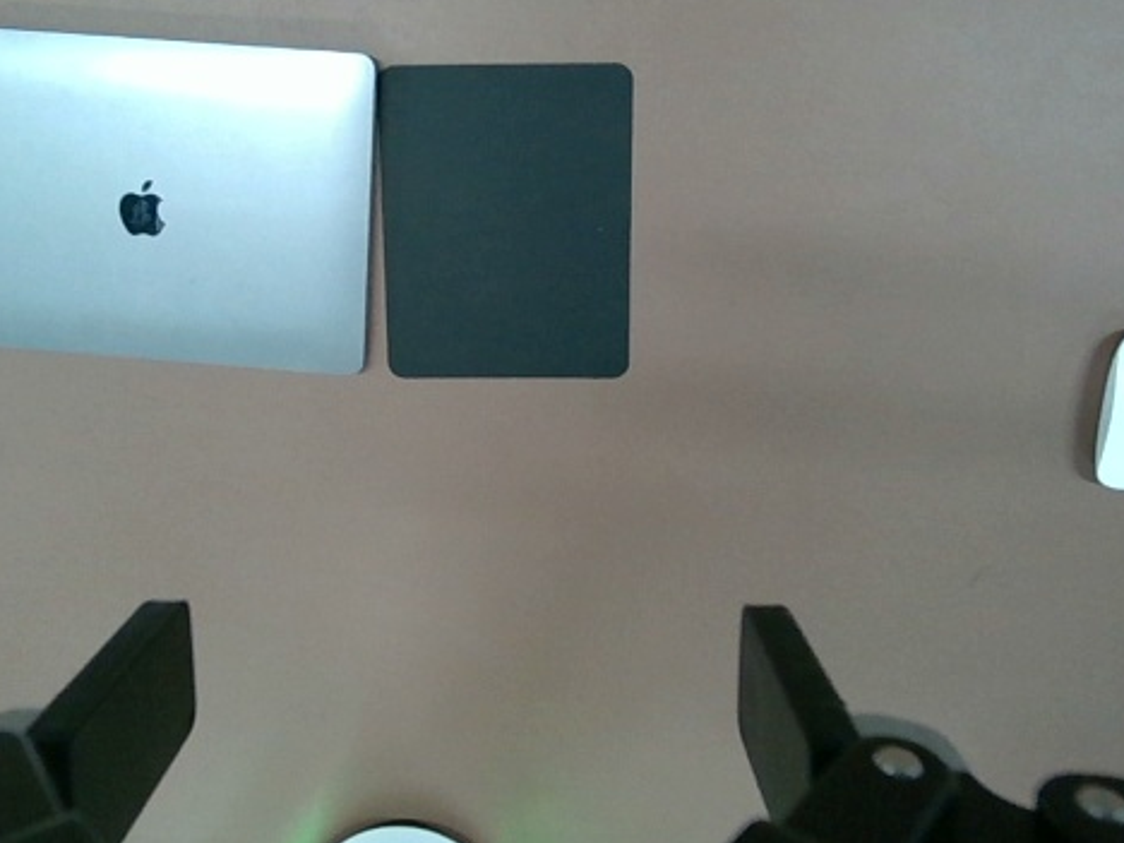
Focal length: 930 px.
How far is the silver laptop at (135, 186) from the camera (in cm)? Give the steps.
Real size ≈ 21.0 cm
Edges: (124, 354), (146, 40)
Apparent size = √((146 - 124)² + (354 - 40)²) = 315 px
Distance from the camera = focal length × real size / apparent size = 930 × 21.0 / 315 = 62.0 cm
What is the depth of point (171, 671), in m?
0.143
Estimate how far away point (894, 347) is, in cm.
63.1
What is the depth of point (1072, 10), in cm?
58.5
